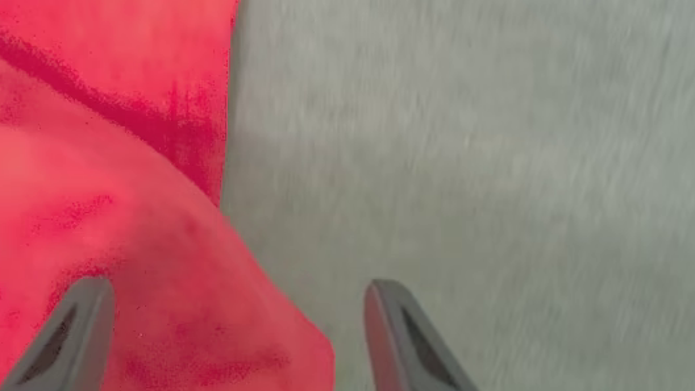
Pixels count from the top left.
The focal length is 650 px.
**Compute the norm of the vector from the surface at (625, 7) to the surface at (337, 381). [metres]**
0.145

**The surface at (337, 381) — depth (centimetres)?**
19.6

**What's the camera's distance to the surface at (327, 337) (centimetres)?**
19.6

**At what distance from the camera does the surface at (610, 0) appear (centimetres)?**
21.9

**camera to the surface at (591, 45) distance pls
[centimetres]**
21.6

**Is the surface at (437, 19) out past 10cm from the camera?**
yes

